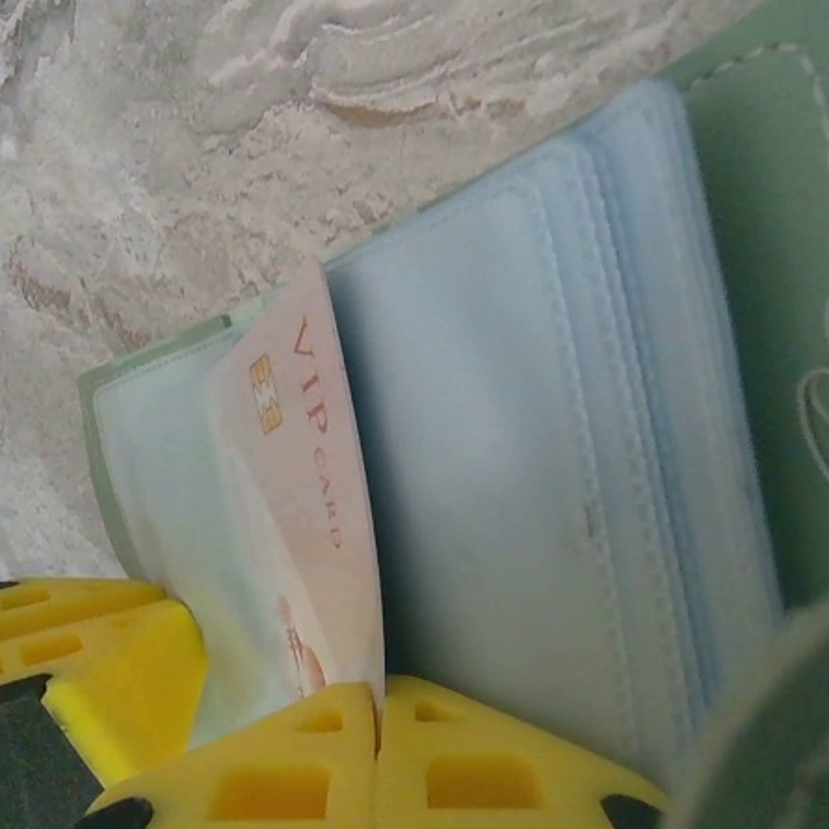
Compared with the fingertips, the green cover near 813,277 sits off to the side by 3.7 centimeters to the right.
